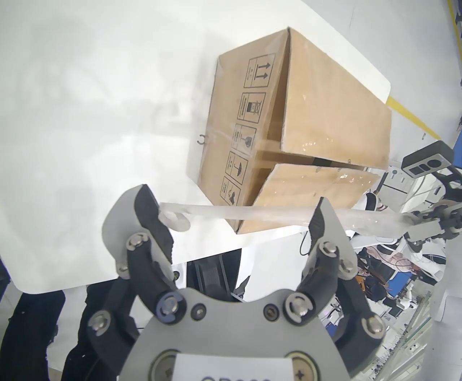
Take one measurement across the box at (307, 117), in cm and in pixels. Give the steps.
Physical size ≈ 33.9 cm
Edges: (208, 115), (391, 120)
Size in the image = √((391 - 208)² + (120 - 115)²) = 183 px
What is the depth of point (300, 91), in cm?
17.1
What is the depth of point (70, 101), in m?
0.213
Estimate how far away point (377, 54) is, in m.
1.344
